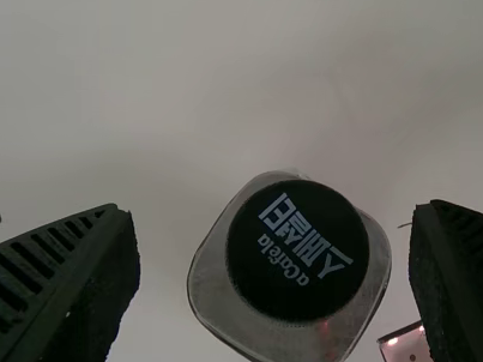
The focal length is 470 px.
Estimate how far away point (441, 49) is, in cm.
33.9
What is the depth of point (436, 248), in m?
0.10
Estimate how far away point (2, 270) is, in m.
0.09
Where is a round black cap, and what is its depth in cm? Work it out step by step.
Position in the image: (299, 246)
Edge pixels: (227, 251), (368, 251)
Size in pixels = 368 - 227 = 141 px
Real size ~ 3.8 cm
Distance = focal length * real size / size in pixels = 470 * 3.8 / 141 = 12.7 cm
